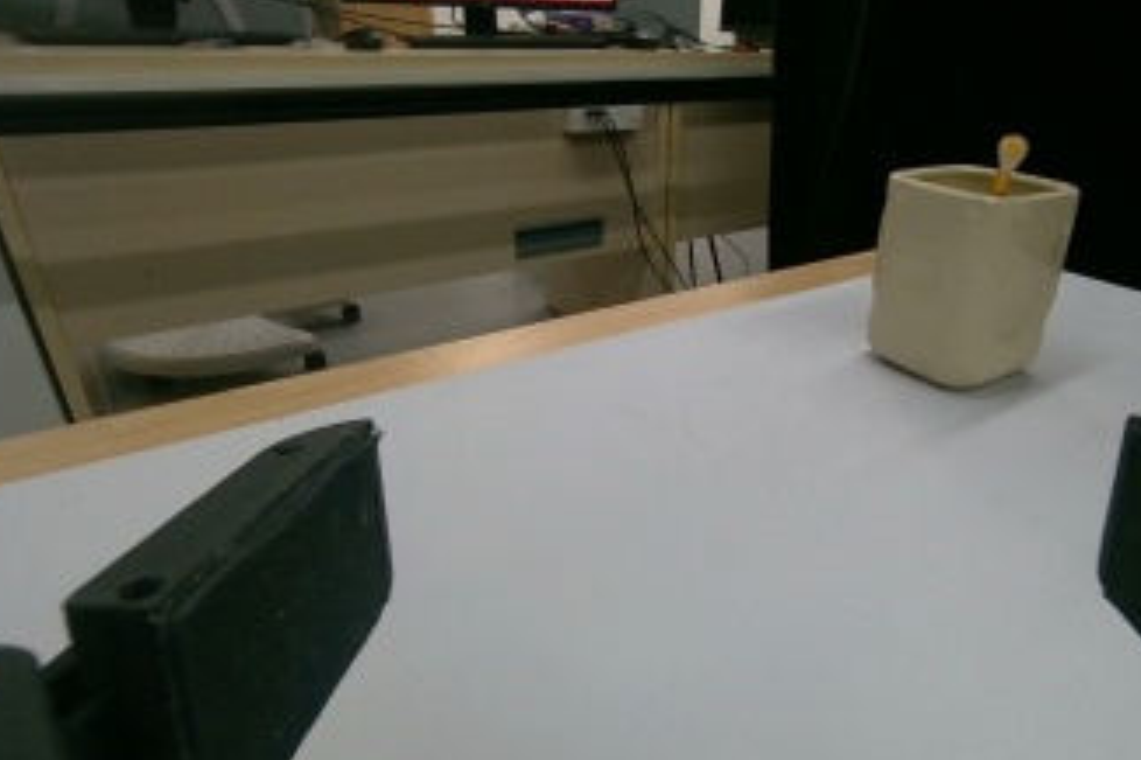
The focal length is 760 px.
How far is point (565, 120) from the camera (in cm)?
149.9
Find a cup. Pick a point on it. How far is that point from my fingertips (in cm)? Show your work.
Where the fingertips would meet: pixel (727, 453), depth ≈ 11.4 cm
Cup: pixel (974, 246), depth ≈ 38.2 cm
Ahead = object depth - fingertip depth = 38.2 - 11.4 = 26.8 cm
Right of the fingertips ≈ 14.7 cm
Down from the fingertips ≈ -8.6 cm
Total distance = sqrt(ahead^2 + right^2 + down^2) = sqrt(26.8^2 + 14.7^2 + (-8.6)^2) = 31.8 cm
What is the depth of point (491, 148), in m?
1.444
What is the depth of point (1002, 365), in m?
0.420
